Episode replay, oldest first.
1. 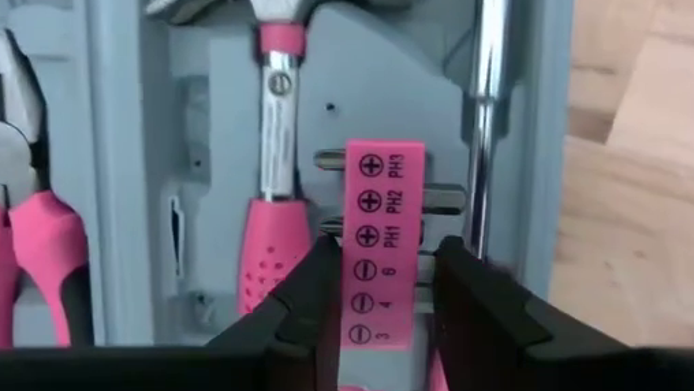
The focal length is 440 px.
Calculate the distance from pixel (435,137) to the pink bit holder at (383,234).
2.9 centimetres

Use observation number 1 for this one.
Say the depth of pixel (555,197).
11.3 centimetres

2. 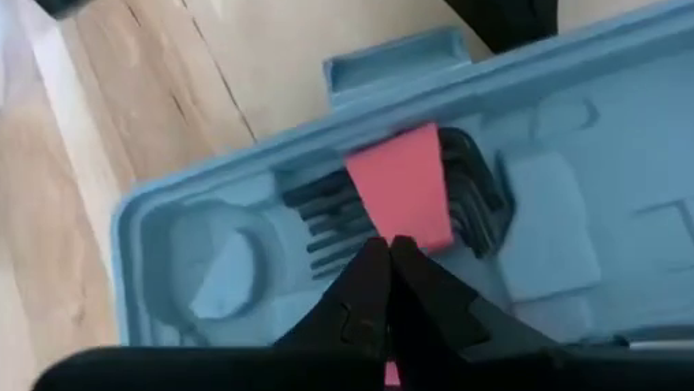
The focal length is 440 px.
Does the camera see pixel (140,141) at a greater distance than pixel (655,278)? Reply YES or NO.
YES

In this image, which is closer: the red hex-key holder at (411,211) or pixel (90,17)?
the red hex-key holder at (411,211)

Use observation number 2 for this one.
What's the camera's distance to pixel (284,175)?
12.7 centimetres

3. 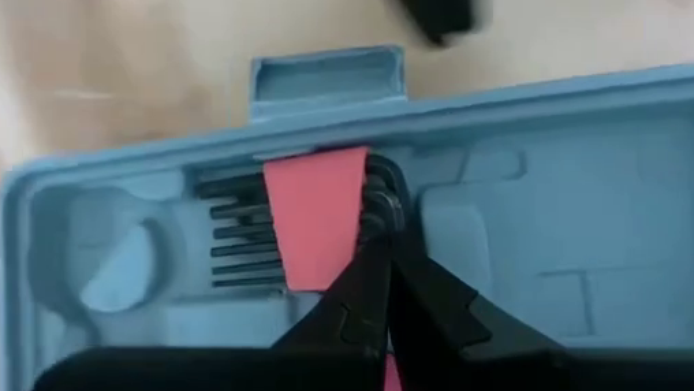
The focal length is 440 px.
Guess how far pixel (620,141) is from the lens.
11.3 centimetres

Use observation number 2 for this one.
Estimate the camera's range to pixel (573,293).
11.3 centimetres

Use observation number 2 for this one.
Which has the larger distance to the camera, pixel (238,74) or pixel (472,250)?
pixel (238,74)

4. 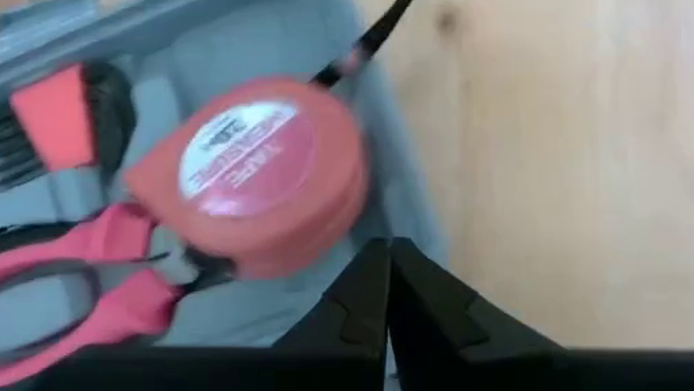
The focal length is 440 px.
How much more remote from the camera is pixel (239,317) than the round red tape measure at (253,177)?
2.1 centimetres

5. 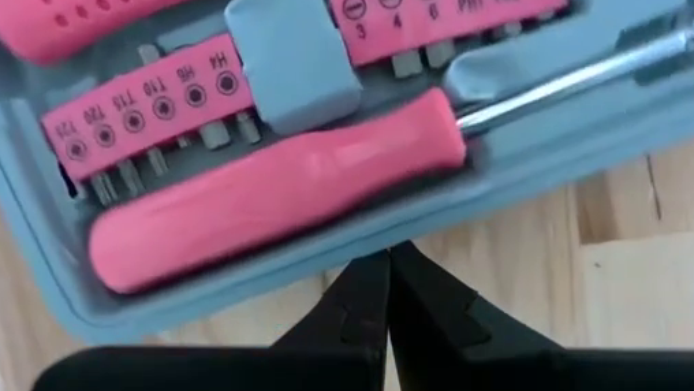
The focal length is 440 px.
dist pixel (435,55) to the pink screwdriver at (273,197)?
4.8 centimetres

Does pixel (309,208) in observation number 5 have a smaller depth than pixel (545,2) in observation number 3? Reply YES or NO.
YES

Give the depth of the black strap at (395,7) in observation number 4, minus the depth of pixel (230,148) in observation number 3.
3.1 centimetres

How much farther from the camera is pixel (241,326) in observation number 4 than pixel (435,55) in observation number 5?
3.1 centimetres

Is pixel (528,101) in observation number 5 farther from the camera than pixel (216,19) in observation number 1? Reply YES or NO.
NO

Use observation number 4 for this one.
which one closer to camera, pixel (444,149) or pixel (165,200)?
pixel (165,200)

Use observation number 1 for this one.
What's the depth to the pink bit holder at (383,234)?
10.1 centimetres

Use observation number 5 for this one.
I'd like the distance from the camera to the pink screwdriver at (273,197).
9.4 centimetres

